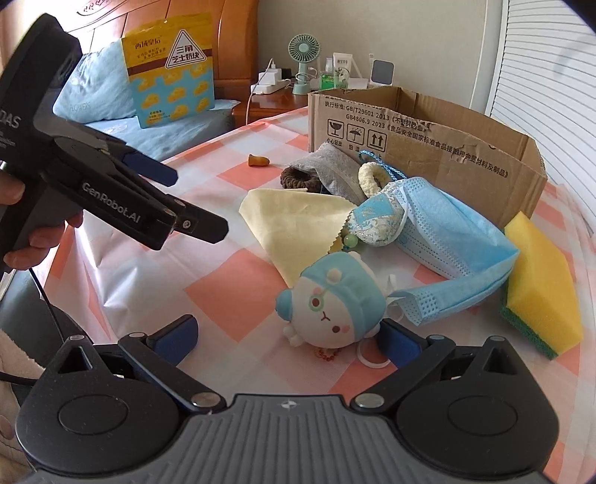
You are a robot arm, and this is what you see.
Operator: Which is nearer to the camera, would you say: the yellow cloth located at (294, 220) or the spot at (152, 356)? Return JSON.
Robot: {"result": "spot at (152, 356)"}
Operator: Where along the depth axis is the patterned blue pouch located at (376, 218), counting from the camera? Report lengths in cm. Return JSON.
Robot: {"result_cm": 17.6}
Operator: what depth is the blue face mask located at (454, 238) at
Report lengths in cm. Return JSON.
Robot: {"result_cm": 15.6}
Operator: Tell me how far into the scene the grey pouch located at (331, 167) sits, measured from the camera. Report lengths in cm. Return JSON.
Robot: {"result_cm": 23.5}
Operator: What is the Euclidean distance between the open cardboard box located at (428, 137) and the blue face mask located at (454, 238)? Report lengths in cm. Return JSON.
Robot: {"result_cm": 10.2}
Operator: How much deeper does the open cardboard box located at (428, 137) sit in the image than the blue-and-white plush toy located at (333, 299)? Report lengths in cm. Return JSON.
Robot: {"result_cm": 8.3}
